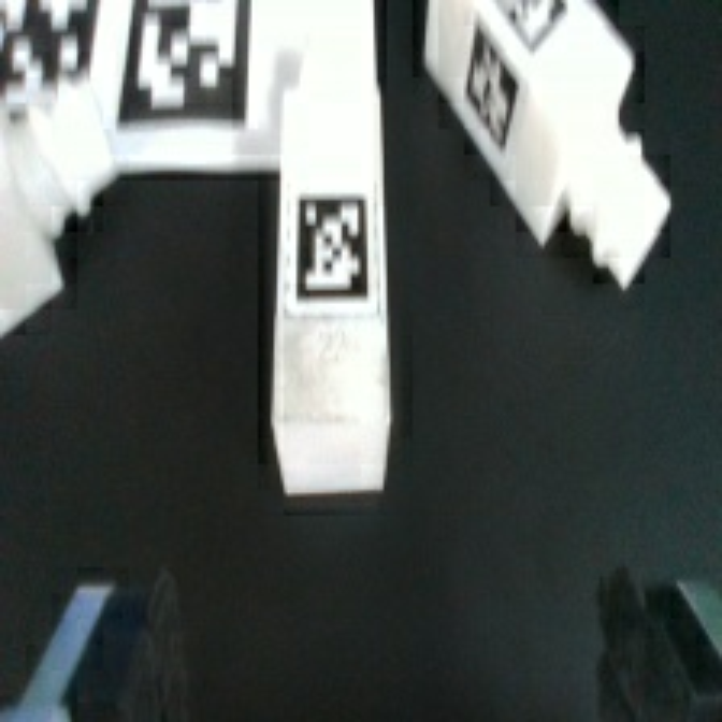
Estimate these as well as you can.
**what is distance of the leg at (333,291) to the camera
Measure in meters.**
I'd say 0.14 m.

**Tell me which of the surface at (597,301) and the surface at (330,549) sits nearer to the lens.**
The surface at (330,549) is nearer.

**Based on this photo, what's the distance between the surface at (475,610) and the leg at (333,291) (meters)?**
Looks like 0.07 m.

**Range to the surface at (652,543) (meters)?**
Its depth is about 0.15 m.

